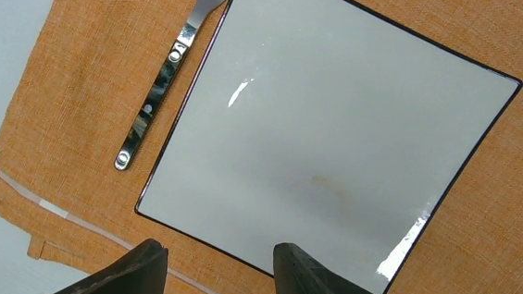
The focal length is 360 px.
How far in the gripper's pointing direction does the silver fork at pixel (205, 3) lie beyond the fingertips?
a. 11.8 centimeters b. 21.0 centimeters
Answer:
b
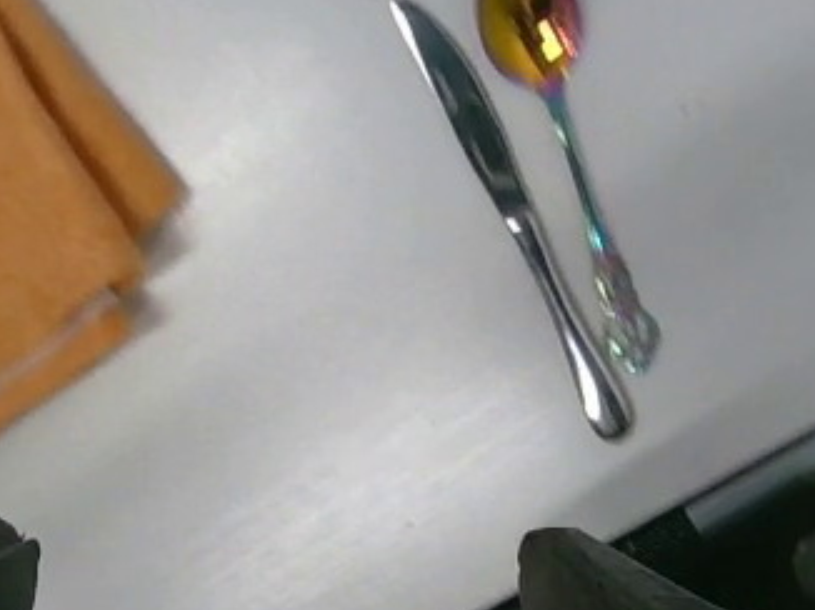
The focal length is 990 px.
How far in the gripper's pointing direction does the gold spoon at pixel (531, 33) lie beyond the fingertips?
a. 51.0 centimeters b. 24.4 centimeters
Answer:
b
